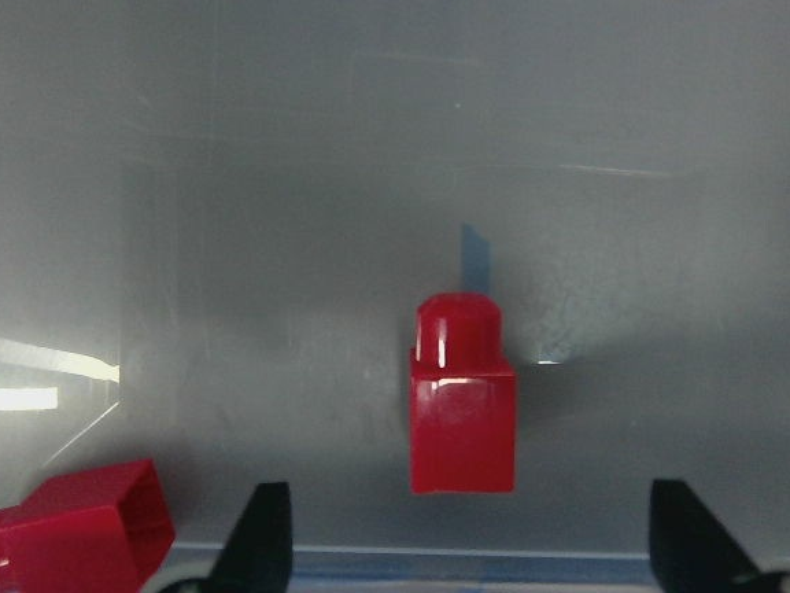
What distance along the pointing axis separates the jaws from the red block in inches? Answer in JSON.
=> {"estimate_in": 1}
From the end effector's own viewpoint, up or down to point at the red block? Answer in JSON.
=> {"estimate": "up"}
